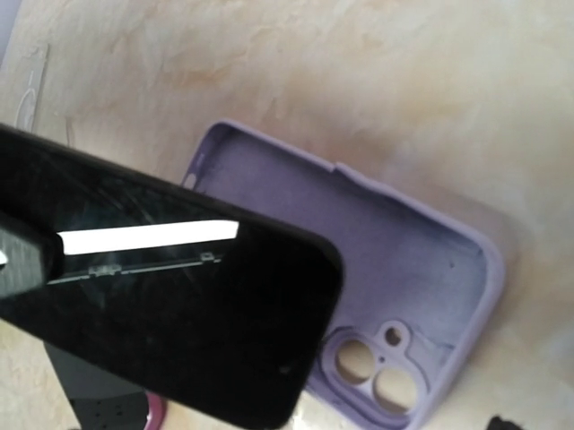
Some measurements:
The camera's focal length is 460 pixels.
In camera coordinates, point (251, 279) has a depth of 5.1 inches.
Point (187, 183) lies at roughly 9.4 inches from the camera.
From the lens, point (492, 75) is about 5.6 inches away.
